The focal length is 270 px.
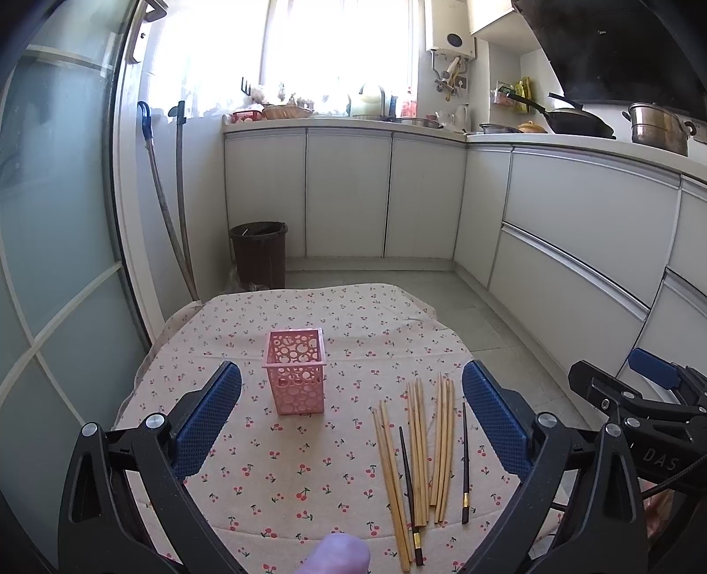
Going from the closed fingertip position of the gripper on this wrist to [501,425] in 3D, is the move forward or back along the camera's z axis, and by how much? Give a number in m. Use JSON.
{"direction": "back", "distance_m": 0.056}

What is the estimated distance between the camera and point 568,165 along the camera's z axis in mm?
576

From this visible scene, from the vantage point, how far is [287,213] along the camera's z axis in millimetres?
1257

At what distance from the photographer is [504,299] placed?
3.268 feet

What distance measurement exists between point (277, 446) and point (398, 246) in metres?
1.23

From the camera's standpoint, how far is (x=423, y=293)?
1276 millimetres

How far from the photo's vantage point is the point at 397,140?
1.15 meters

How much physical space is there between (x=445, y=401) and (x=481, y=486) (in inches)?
5.88

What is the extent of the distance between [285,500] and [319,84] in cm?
206.3

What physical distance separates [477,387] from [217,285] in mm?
1211

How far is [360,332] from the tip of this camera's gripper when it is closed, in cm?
39.6

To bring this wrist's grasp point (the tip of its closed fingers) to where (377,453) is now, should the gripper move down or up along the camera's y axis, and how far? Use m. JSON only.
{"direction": "down", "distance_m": 0.174}

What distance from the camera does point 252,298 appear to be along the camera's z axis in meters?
0.63

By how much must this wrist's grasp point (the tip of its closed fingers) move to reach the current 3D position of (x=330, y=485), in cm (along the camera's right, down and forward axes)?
(-2.6, 19.4, 12.4)

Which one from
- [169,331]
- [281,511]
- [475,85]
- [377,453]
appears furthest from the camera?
[475,85]

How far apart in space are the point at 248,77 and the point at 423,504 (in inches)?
77.61

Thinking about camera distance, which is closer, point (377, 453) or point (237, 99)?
point (377, 453)

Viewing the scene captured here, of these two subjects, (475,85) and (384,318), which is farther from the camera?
(475,85)

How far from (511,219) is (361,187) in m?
0.70

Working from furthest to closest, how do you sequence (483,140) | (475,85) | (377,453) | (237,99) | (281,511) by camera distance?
(475,85) > (237,99) > (483,140) > (377,453) > (281,511)

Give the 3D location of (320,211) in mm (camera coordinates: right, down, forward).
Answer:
(-160, -368, 1272)

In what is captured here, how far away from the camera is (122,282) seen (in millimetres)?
367

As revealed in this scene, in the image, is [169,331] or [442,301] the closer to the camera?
[169,331]

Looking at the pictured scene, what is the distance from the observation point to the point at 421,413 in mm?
353

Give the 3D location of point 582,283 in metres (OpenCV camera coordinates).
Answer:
(0.664, -0.015, 0.582)

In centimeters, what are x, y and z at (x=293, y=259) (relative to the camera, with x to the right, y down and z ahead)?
(-30.7, -14.6, 137.6)

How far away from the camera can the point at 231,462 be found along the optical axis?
0.26 metres
